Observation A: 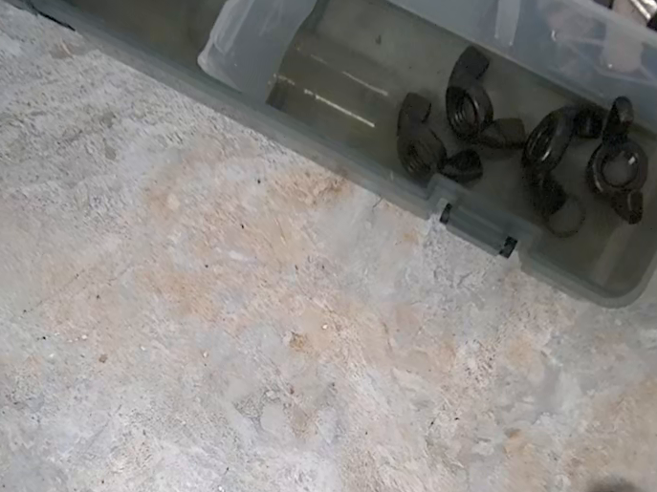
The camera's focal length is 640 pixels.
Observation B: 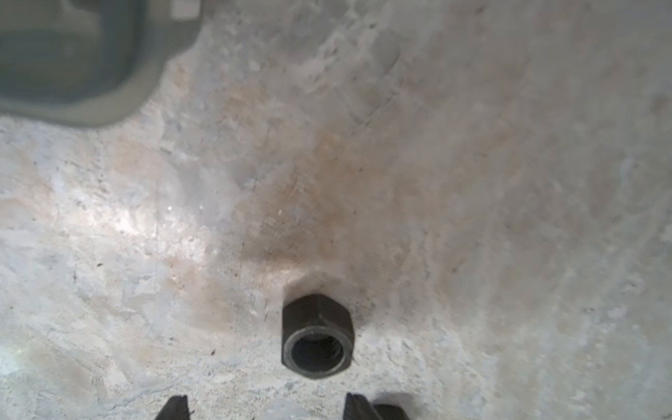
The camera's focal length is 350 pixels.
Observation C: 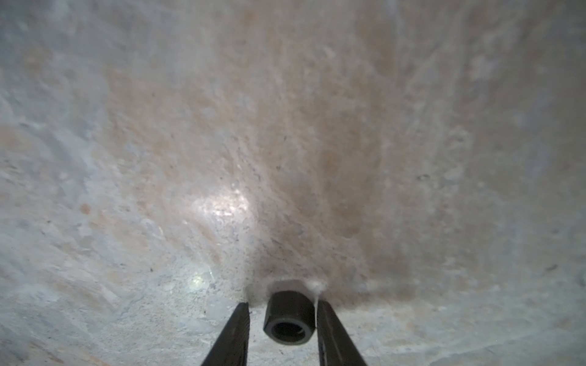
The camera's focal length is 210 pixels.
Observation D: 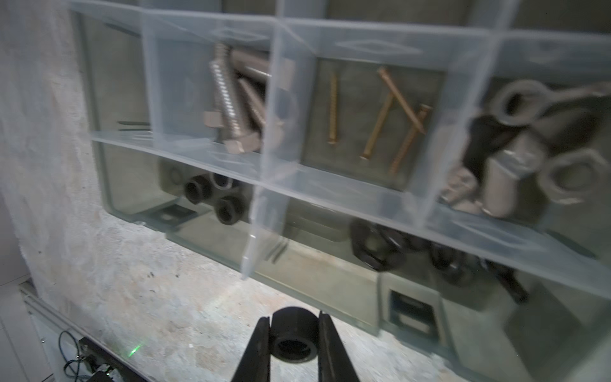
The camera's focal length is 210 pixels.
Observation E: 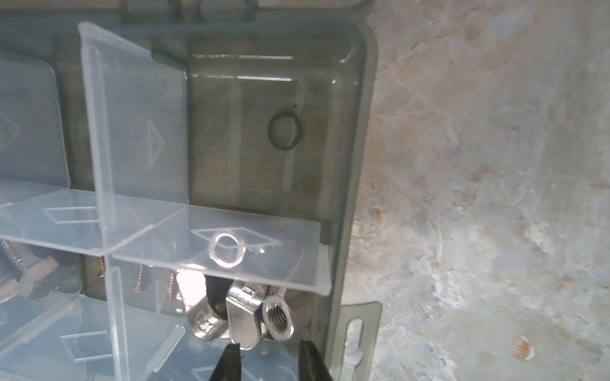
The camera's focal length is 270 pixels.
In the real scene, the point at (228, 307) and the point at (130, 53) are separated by 11 centimeters, point to point.
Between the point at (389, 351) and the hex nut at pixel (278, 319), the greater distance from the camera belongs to the point at (389, 351).
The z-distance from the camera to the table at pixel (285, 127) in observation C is 6 centimeters.
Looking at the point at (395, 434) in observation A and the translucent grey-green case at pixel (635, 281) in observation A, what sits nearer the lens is the translucent grey-green case at pixel (635, 281) in observation A.
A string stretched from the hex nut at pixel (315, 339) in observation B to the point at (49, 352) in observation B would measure 9 centimeters.
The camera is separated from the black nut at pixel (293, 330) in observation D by 9 centimeters.
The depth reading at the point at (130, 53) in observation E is 8 centimeters.
